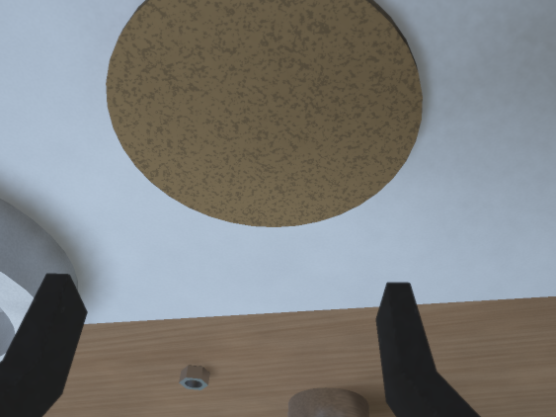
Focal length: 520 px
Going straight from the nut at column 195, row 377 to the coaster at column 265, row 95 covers 169 mm.
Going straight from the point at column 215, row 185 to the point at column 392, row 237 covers 65 mm.
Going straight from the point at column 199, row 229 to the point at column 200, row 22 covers 80 mm.
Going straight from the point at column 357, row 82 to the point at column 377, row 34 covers 14 mm.
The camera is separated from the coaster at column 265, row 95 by 138 mm.
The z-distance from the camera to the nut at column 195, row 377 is 258 mm.
